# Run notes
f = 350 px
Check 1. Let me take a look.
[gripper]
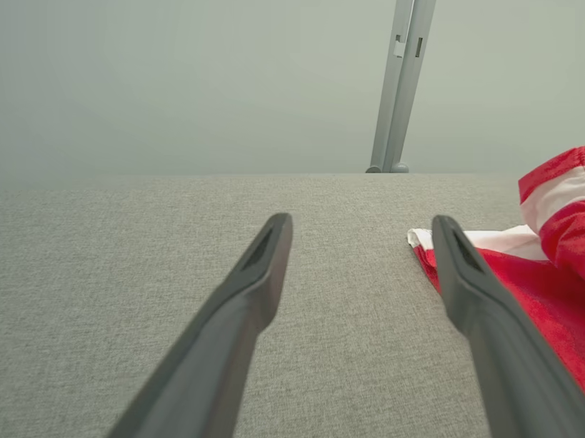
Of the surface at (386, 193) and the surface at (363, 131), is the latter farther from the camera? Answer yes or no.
yes
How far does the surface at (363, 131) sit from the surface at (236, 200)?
432 mm
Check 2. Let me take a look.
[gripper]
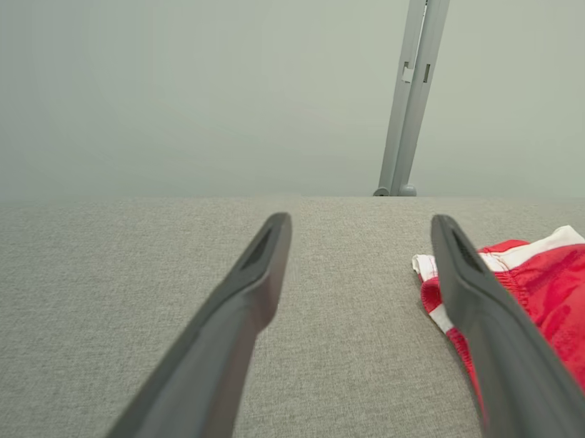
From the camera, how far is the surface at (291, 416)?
197 mm
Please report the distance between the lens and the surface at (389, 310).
261 mm
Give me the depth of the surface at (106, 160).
697 mm
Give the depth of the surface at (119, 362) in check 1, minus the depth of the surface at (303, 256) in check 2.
-108 mm
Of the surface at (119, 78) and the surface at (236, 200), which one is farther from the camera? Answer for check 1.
the surface at (119, 78)
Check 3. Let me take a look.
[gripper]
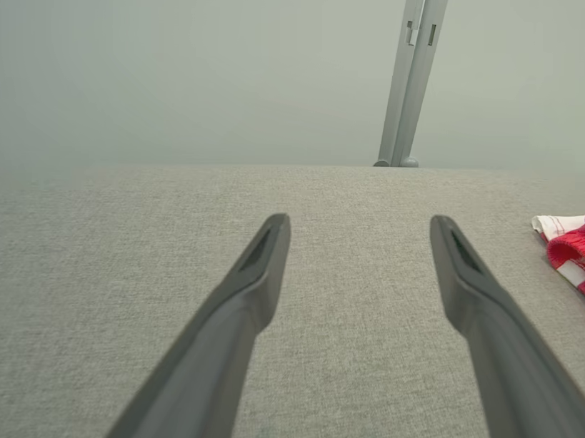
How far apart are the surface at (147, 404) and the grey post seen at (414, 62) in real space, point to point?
683 mm
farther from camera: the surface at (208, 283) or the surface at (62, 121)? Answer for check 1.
the surface at (62, 121)
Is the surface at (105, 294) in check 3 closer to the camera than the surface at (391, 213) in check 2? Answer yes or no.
yes
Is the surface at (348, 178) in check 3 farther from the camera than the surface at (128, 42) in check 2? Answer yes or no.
no
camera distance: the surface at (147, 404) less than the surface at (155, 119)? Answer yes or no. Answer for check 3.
yes
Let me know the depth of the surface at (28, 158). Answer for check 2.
688 mm
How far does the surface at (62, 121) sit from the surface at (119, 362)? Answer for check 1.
591 mm
